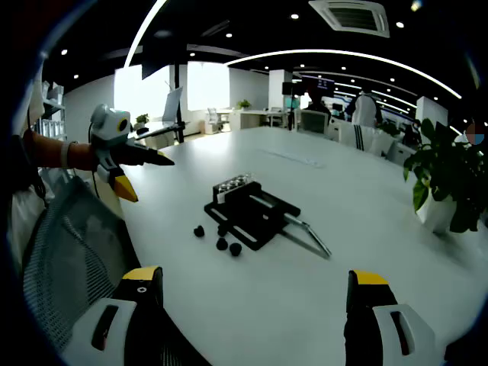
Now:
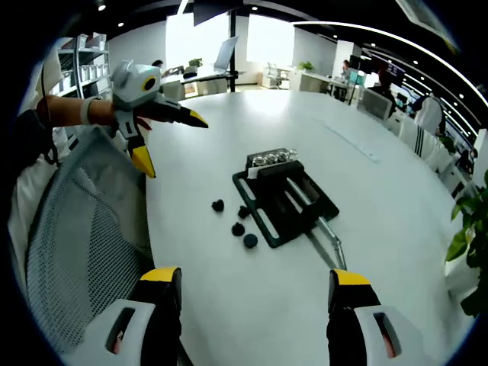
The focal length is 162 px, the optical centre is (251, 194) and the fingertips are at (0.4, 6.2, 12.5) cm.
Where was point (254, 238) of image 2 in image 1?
[238, 245]
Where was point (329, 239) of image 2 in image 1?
[299, 227]
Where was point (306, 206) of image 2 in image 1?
[271, 209]
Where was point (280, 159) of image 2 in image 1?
[240, 183]
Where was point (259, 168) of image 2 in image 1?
[225, 192]
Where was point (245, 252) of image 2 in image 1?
[232, 259]
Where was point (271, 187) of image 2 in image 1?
[239, 206]
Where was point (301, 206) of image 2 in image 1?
[267, 214]
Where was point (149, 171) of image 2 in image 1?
[132, 196]
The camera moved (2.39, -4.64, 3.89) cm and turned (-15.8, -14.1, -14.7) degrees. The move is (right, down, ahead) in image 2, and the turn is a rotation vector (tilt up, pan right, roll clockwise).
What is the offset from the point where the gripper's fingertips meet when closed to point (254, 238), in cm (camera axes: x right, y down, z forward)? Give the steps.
Same point in image 1: (238, 245)
Lens distortion: small
Without the rotation = (238, 245) rotated by (15.8, 14.1, 14.7) degrees = (271, 199)
Disparity in y = 199 - 238 = -39 px
Pixels from centre = 199 - 194 = 5 px
Depth = (focal length · move down - pixels from centre · move ahead) / disparity = (162 · (-4.64) - 5 · 3.89) / (-39) = (-751.68 - 19.45) / (-39) = -771.13 / (-39) = 19.8 cm
Right of the camera = (x - centre x) · depth / focal length = (254 - 251) · 19.8 / 162 = 0.4 cm
Down from the camera = (y - centre y) · depth / focal length = (238 - 194) · 19.8 / 162 = 5.4 cm
From the fingertips = (right, down, depth) - fingertips = (0.4, 5.4, 19.8) - (0.4, 6.2, 12.5) = (0.0, -0.8, 7.3) cm
Between the fingers? no
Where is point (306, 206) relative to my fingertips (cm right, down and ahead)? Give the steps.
Same point in image 1: (271, 209)
Lens distortion: small
Without the rotation = (271, 209) rotated by (15.8, 14.1, 14.7) degrees = (315, 174)
Disparity in y = 174 - 206 = -32 px
Pixels from centre = 174 - 194 = -20 px
Depth = (focal length · move down - pixels from centre · move ahead) / disparity = (162 · (-4.64) - (-20) · 3.89) / (-32) = (-751.68 - (-77.8)) / (-32) = -673.88 / (-32) = 21.1 cm
Right of the camera ≈ 7.5 cm
Down from the camera ≈ 1.6 cm
From the fingertips = (right, down, depth) - fingertips = (7.5, 1.6, 21.1) - (0.4, 6.2, 12.5) = (7.1, -4.6, 8.6) cm
Between the fingers? no
